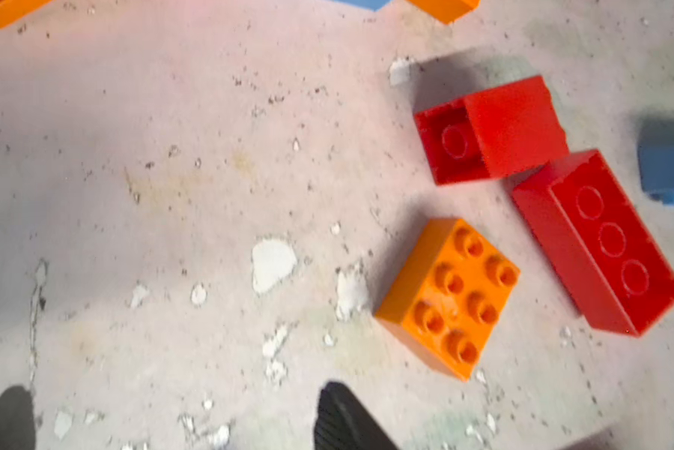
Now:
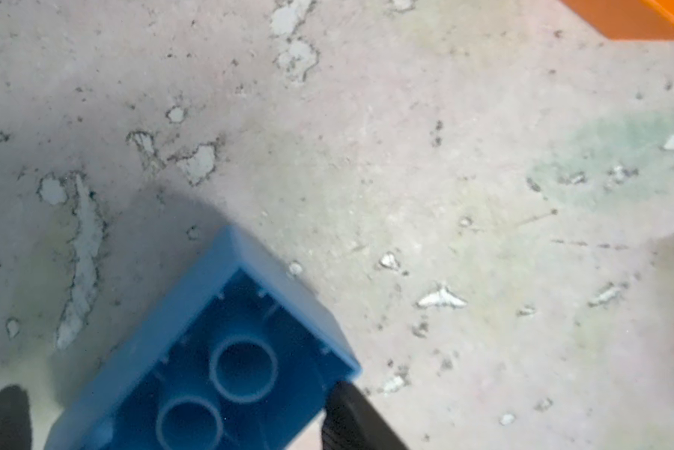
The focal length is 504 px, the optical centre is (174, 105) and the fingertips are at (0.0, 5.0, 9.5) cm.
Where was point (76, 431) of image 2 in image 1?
out of view
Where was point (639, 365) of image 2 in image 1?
out of view
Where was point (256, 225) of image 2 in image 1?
out of view
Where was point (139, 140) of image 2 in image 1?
[185, 421]
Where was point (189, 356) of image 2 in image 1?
out of view
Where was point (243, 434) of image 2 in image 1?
out of view
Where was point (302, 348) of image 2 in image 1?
out of view
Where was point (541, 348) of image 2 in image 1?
out of view
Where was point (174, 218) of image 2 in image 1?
out of view
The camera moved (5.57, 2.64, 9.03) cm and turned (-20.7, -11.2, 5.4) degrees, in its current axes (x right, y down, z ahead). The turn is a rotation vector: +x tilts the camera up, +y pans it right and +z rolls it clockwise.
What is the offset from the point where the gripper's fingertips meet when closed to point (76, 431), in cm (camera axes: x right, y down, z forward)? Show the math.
In image 1: out of view, so can't triangulate
Depth by eye ≈ 10.4 cm
Right of the camera ≈ -2.0 cm
Down from the camera ≈ 6.3 cm
From the fingertips = (right, down, depth) − fingertips = (-2.0, 6.3, 10.4) − (0.0, 5.0, 9.5) = (-2.0, 1.3, 0.9) cm
Between the fingers? maybe
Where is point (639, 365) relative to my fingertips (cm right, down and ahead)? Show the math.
In image 1: out of view, so can't triangulate
Depth by eye ≈ 11.7 cm
Right of the camera ≈ 10.9 cm
Down from the camera ≈ 5.6 cm
From the fingertips = (right, down, depth) − fingertips = (10.9, 5.6, 11.7) − (0.0, 5.0, 9.5) = (10.9, 0.6, 2.2) cm
Between the fingers? no
